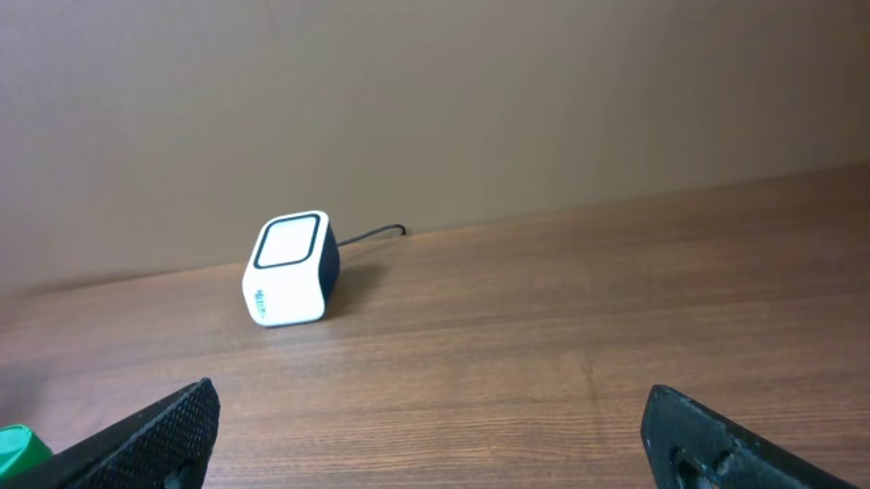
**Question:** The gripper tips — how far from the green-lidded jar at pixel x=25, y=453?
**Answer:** Approx. 317 millimeters

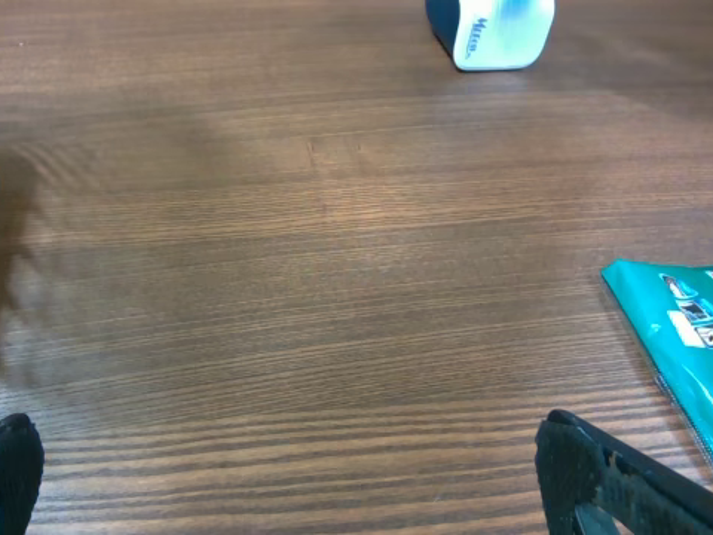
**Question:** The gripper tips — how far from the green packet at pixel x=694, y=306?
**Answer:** Approx. 282 millimeters

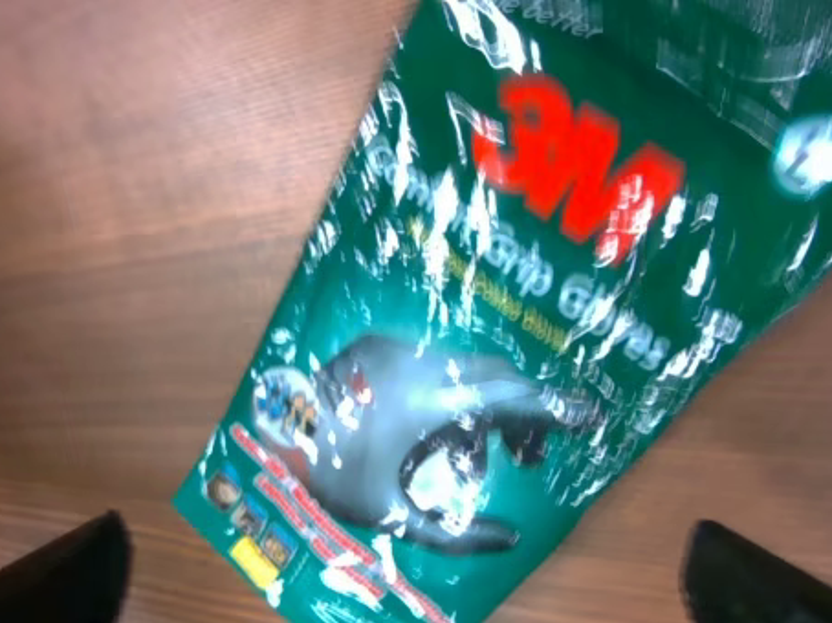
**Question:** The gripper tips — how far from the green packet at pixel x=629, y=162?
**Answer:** Approx. 123 millimeters

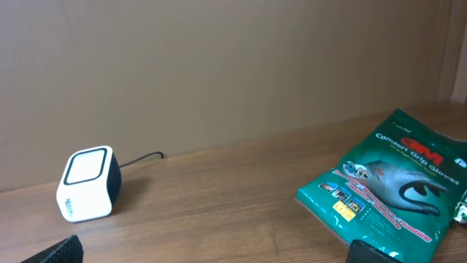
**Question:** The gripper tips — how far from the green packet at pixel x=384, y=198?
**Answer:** Approx. 296 millimeters

